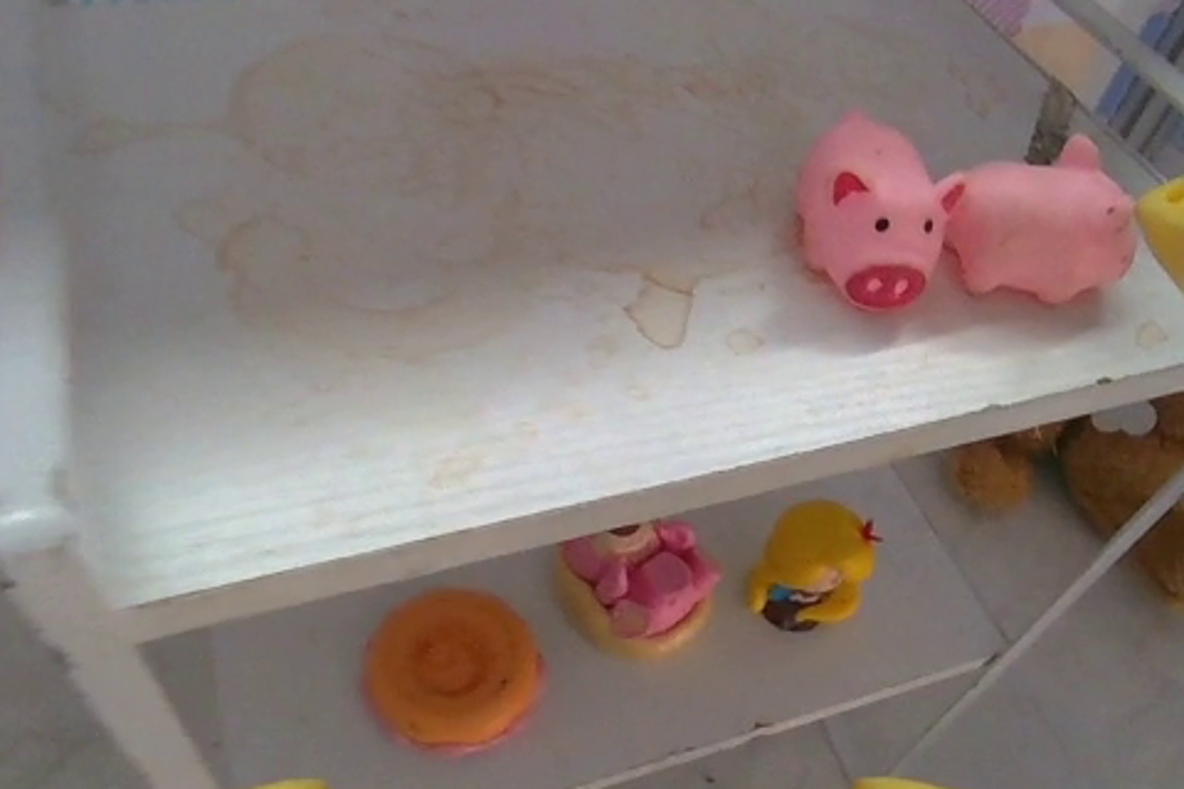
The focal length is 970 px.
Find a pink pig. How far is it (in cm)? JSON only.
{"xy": [874, 213], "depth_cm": 20.9}
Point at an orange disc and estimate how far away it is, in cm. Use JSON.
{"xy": [452, 657], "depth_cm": 32.9}
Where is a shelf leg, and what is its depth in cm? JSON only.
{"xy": [1130, 533], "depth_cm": 30.4}
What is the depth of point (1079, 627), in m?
0.580
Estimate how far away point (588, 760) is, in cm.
32.8
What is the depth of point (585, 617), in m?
0.348
